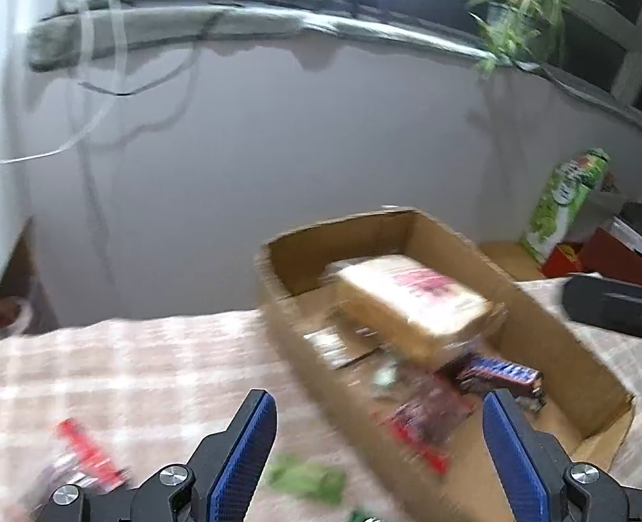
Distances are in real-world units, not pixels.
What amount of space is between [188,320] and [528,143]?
2.477ft

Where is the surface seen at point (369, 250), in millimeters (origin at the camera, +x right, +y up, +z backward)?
(42, 9, -342)

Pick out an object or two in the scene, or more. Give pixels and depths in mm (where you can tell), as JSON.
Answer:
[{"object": "plant", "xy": [518, 19], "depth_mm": 511}, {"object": "green carton", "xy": [566, 200], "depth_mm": 773}, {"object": "red packet", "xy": [87, 455], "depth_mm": 176}, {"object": "checked tablecloth", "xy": [3, 381]}, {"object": "wrapped bread loaf", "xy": [415, 303], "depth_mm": 258}, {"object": "open cardboard box", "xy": [576, 355], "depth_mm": 240}]

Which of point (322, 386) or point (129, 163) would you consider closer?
point (322, 386)

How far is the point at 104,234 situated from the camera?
2.060 ft

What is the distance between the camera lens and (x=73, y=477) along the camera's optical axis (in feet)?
0.53

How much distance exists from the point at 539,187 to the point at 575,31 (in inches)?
45.20

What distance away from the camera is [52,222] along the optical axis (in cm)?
58.1

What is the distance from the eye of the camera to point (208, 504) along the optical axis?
69 millimetres

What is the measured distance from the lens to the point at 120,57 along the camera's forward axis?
1.509ft

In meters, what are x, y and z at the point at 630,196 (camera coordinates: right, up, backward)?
(0.932, 0.224, -0.929)

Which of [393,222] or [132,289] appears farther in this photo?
[132,289]

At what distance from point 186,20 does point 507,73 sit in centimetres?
55.2

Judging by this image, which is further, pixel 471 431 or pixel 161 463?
pixel 471 431

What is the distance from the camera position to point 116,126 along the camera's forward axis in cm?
52.6

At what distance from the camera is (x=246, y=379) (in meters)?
0.26

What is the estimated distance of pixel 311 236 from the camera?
296mm

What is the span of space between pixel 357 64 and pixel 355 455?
0.55 m
